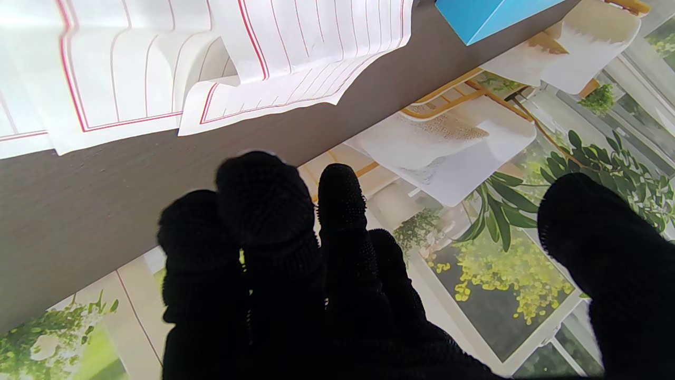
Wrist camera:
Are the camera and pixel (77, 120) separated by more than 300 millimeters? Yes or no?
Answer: no
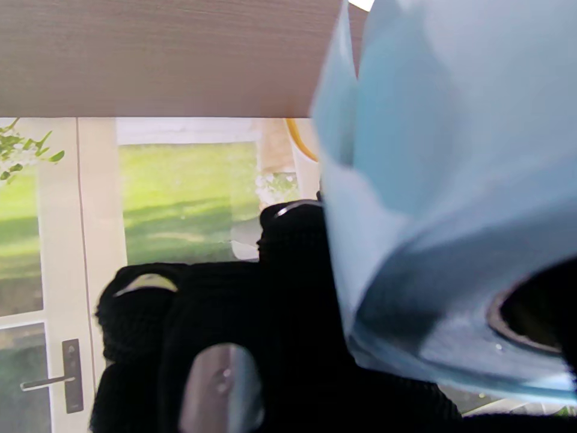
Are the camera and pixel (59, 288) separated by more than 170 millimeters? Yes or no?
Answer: yes
